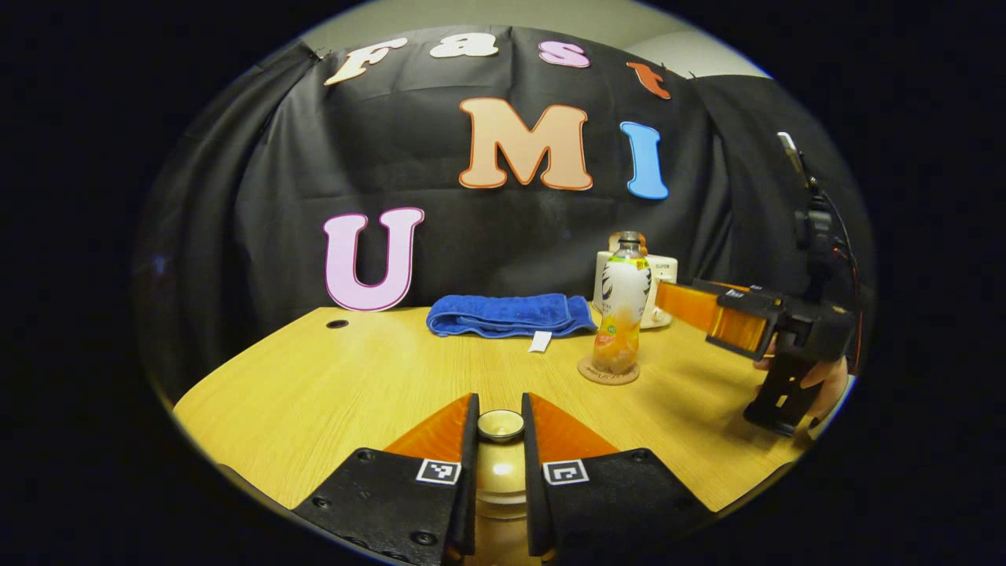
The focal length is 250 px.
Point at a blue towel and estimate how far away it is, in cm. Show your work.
Pixel: (497, 317)
Opposite edges: (427, 317), (589, 314)
Size in the image = sqrt((589 - 427)^2 + (317 - 314)^2) = 162 px
Physical size: about 34.4 cm
Distance from the camera = focal length * physical size / size in the image = 250 * 34.4 / 162 = 53.1 cm
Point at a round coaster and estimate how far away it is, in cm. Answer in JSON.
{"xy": [599, 376], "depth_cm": 29.4}
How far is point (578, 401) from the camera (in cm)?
25.1
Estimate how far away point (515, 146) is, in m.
0.542
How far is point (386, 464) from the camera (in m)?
0.062
